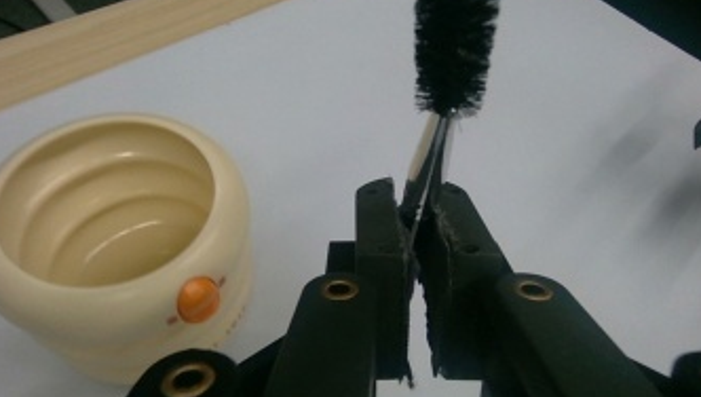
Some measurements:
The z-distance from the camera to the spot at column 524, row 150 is 14.8 inches.
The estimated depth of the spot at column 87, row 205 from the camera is 9.5 inches.
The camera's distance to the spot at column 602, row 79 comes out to 17.6 inches.
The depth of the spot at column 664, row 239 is 13.8 inches.
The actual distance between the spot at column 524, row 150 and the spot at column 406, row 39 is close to 6.0 inches.
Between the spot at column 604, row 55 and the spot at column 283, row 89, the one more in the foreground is the spot at column 283, row 89.
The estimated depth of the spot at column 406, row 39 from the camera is 16.8 inches.
